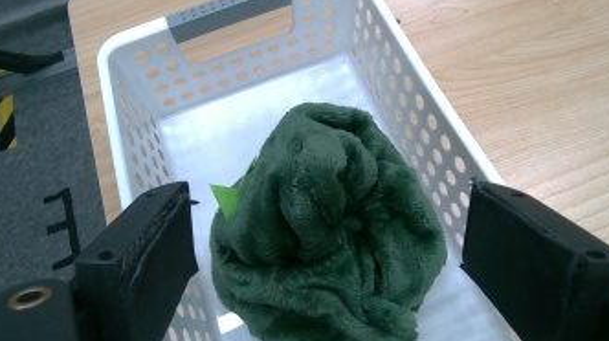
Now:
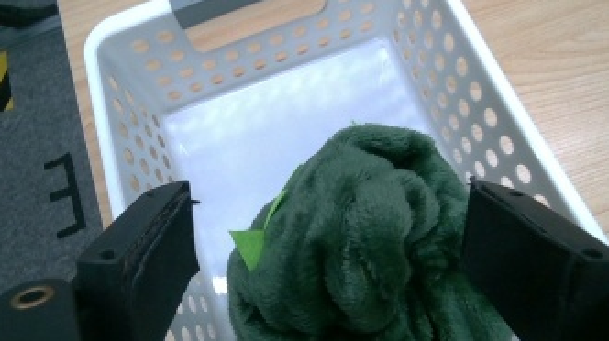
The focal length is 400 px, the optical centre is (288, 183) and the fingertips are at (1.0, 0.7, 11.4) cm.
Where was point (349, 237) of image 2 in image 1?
[297, 172]
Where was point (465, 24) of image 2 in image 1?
[396, 33]
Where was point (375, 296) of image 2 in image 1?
[317, 214]
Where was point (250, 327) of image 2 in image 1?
[226, 267]
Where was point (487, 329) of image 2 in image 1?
[418, 260]
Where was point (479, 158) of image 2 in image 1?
[417, 139]
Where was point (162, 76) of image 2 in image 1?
[159, 83]
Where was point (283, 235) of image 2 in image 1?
[250, 181]
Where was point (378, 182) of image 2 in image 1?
[321, 134]
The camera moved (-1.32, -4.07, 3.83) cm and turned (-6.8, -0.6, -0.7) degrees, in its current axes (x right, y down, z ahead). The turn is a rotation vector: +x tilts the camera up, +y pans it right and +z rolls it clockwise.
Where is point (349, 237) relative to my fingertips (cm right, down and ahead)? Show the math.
In image 1: (297, 172)
Lens distortion: small
With the camera's turn undone = (297, 172) rotated by (6.8, 0.6, 0.7) degrees = (302, 124)
Parallax in y = 124 - 237 = -113 px
Pixels from centre = 124 - 183 = -59 px
Depth = (focal length * move down - pixels from centre * move ahead) / parallax = (400 * (-4.07) - (-59) * 3.83) / (-113) = (-1628 - (-225.97)) / (-113) = -1402.03 / (-113) = 12.4 cm
Right of the camera = (x - centre x) * depth / focal length = (349 - 288) * 12.4 / 400 = 1.9 cm
Down from the camera = (y - centre y) * depth / focal length = (237 - 183) * 12.4 / 400 = 1.7 cm
Offset = (right, down, depth) - fingertips = (1.9, 1.7, 12.4) - (1.0, 0.7, 11.4) = (0.9, 1.0, 1.0) cm
Between the fingers? maybe
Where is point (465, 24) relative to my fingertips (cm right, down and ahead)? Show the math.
In image 1: (396, 33)
Lens distortion: small
With the camera's turn undone = (396, 33) rotated by (6.8, 0.6, 0.7) degrees = (409, -23)
Parallax in x = 409 - 465 = -56 px
Pixels from centre = 409 - 288 = 121 px
Depth = (focal length * move right - pixels from centre * move ahead) / parallax = (400 * (-1.32) - 121 * 3.83) / (-56) = (-528 - 463.43) / (-56) = -991.43 / (-56) = 17.7 cm
Right of the camera = (x - centre x) * depth / focal length = (465 - 288) * 17.7 / 400 = 7.8 cm
Down from the camera = (y - centre y) * depth / focal length = (24 - 183) * 17.7 / 400 = -7.0 cm
Offset = (right, down, depth) - fingertips = (7.8, -7.0, 17.7) - (1.0, 0.7, 11.4) = (6.8, -7.7, 6.3) cm
Between the fingers? no
